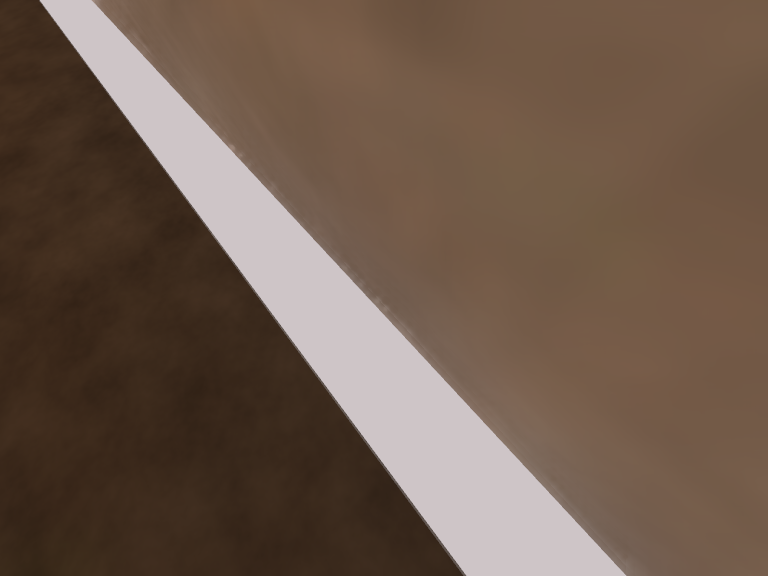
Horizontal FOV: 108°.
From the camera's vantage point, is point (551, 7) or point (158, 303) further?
point (158, 303)

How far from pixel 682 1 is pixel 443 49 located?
0.469ft

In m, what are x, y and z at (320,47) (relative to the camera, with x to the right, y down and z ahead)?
(-0.077, -0.292, 0.339)

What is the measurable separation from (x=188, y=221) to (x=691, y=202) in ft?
5.580

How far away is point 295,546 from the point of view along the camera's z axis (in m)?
0.852

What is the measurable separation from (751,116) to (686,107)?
0.078 ft

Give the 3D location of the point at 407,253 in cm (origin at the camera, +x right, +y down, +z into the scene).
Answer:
(4.5, -6.6, 53.8)

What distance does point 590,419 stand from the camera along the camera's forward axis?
402mm

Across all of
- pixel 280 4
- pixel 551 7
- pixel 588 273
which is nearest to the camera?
pixel 551 7

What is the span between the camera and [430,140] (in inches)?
11.59

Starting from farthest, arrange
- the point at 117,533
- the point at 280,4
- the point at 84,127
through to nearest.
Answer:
the point at 84,127 → the point at 117,533 → the point at 280,4

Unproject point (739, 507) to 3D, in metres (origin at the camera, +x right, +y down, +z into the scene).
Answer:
(0.362, 0.224, 0.284)

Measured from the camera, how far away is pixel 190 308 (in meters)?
1.192

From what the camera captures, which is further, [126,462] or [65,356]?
[65,356]

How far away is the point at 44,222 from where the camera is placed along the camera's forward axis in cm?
142.5

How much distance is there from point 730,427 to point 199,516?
126.0 centimetres

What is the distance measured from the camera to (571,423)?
0.456 m

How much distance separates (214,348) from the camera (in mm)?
1116

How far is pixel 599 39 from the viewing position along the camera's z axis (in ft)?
0.486

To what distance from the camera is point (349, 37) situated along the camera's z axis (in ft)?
0.953

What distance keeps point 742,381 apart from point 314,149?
0.648 meters

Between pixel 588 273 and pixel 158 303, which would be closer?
pixel 588 273

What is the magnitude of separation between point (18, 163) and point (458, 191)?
8.630 feet
